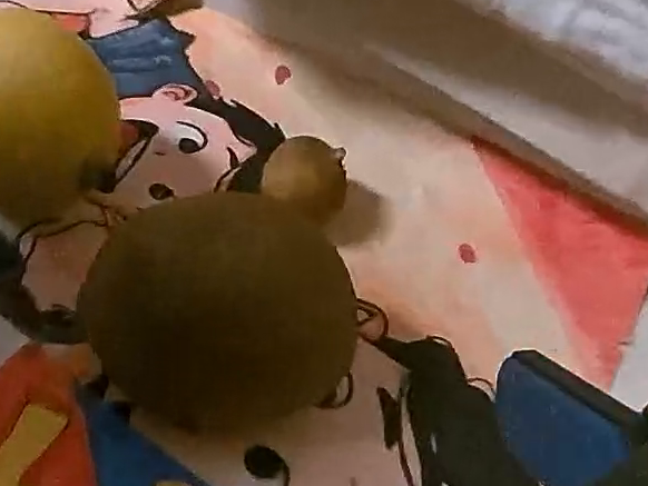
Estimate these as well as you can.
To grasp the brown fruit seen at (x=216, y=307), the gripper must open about 61 millimeters.
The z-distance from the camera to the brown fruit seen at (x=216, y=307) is 181 millimeters.
